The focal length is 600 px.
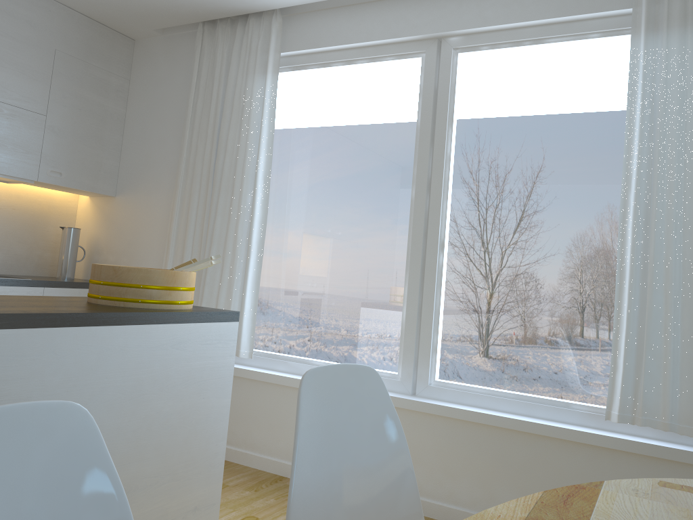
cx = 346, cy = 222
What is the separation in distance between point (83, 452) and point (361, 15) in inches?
119

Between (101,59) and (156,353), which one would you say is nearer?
(156,353)

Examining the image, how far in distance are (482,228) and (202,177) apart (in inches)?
70.2

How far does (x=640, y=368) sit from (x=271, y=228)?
84.2 inches

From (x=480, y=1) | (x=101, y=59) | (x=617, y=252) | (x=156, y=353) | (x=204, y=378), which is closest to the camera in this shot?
(x=156, y=353)

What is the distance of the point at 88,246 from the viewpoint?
431 cm

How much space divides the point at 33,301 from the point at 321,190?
73.8 inches

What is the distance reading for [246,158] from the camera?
11.8 feet

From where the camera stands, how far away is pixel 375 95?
11.3ft

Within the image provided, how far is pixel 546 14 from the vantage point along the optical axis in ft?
9.68

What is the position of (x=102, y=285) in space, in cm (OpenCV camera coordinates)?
(-85, 22, 209)

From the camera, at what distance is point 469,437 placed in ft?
9.41

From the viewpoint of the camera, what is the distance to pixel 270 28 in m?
3.73

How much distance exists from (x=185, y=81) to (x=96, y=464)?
3499mm

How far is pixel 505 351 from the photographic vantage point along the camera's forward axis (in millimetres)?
2931

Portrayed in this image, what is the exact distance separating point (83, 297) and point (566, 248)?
2149mm

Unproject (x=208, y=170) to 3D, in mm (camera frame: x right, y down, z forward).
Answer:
(-867, -326, 3769)

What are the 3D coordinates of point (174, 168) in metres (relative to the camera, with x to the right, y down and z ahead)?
(-1.15, -0.36, 4.00)

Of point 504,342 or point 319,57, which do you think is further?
point 319,57

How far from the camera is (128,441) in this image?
1868mm

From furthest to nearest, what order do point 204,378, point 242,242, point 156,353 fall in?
1. point 242,242
2. point 204,378
3. point 156,353

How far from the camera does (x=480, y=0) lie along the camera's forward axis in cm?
312

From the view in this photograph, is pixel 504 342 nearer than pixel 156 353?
No
